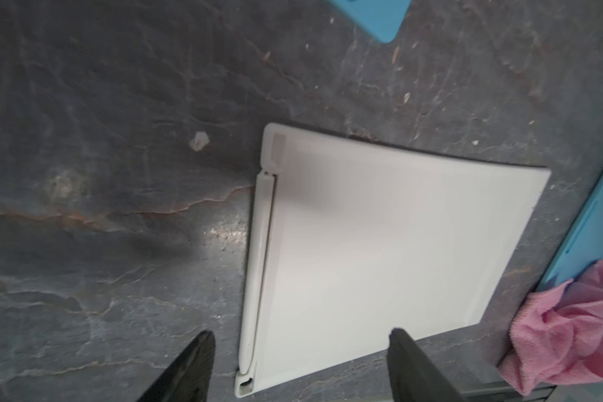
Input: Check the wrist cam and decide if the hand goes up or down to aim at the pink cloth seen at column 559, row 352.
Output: down
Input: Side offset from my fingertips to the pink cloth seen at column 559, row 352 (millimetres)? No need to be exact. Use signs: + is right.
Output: 314
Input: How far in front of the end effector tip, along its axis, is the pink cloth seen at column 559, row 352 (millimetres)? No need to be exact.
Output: 134
